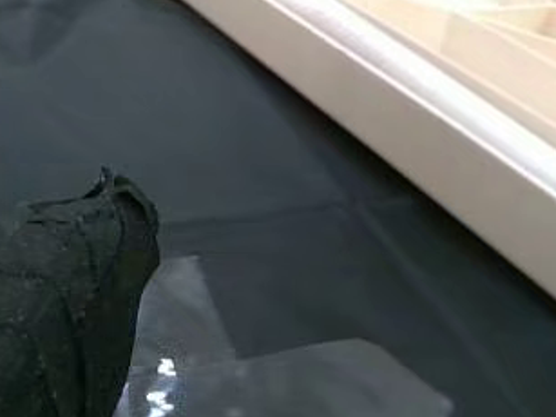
Find the depth of the spot at [11, 281]. (in m)
around 0.074 m
The spot at [212, 11] and the spot at [373, 87]: which one is nearer to the camera?
the spot at [373, 87]
How far does the spot at [156, 31] lie from the point of view of this shot (m)?
around 0.412 m
From the camera, how far is the spot at [210, 247] (m)?
around 0.262 m
Work out how far the spot at [261, 38] is from the spot at [11, 281]. (in m)
around 0.318 m
